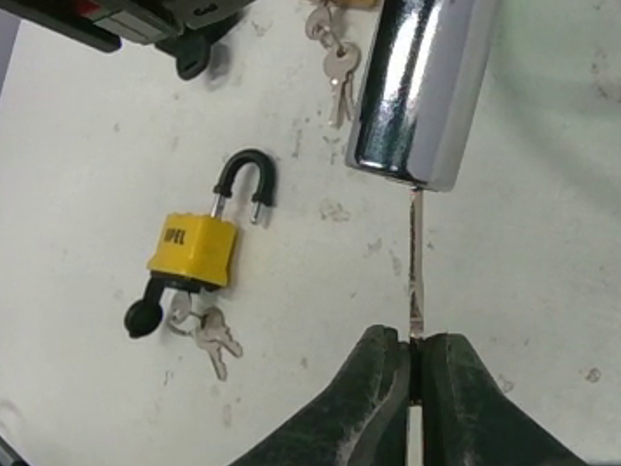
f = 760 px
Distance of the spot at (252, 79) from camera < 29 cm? no
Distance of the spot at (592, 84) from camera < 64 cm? yes
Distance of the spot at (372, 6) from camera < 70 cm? yes
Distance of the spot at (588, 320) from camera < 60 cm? yes
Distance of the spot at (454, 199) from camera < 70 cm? yes
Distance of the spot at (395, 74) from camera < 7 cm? no
